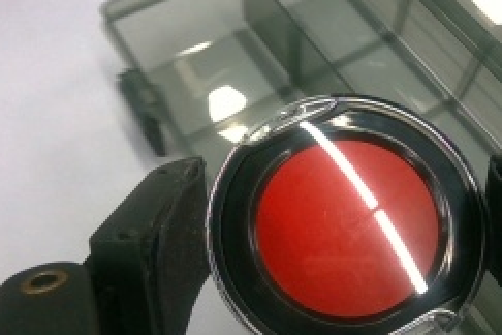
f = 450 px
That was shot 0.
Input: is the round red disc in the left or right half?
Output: Right
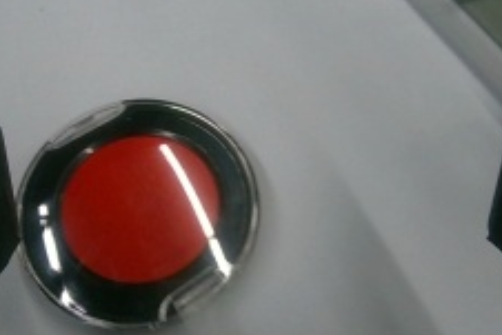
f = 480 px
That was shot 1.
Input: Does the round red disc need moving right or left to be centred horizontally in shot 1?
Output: Right
